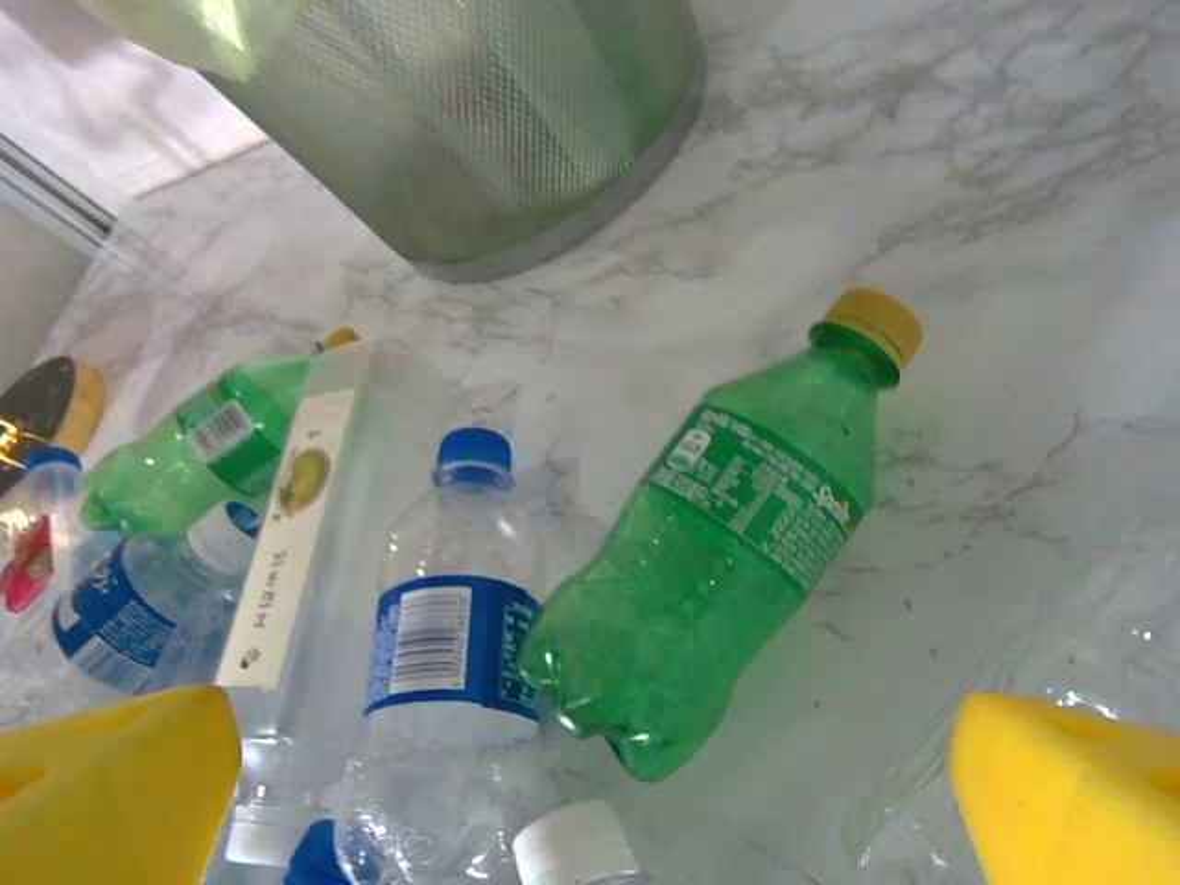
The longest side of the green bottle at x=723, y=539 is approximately one hundred fifty-eight millimetres.
